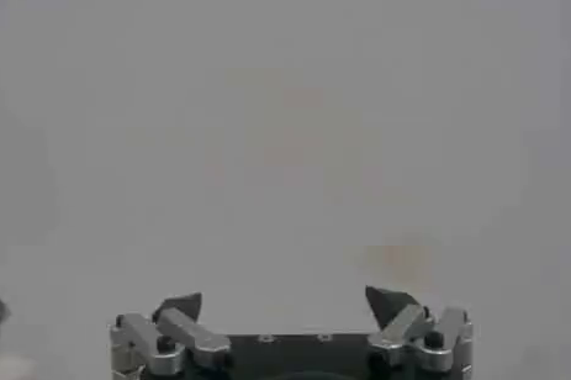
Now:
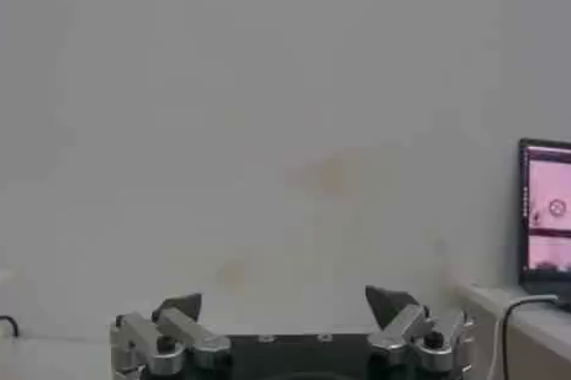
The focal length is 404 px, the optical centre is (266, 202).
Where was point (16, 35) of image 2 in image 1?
[83, 93]
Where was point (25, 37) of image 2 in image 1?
[91, 96]
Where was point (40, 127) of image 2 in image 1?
[95, 186]
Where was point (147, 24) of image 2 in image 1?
[212, 86]
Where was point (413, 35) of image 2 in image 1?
[507, 106]
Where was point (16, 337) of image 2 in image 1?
out of view
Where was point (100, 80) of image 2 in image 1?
[159, 142]
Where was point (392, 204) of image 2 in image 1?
[476, 300]
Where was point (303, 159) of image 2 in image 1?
[372, 240]
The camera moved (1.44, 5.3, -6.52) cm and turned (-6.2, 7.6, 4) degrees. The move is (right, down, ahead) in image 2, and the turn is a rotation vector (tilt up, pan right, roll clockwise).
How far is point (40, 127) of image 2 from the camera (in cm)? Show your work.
Match in image 1: (95, 186)
Lens distortion: small
Without the rotation = (95, 186) rotated by (6.2, -7.6, -4) degrees = (23, 154)
Disparity in y = 154 - 127 = 27 px
Pixels from centre = 154 - 202 = -48 px
Depth = (focal length * move down - pixels from centre * move ahead) / disparity = (404 * 5.3 - (-48) * (-6.52)) / 27 = (2141.2 - 312.96) / 27 = 1828.24 / 27 = 67.7 cm
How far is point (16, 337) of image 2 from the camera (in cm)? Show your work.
Match in image 1: out of view, so can't triangulate
Depth ~ 67.3 cm
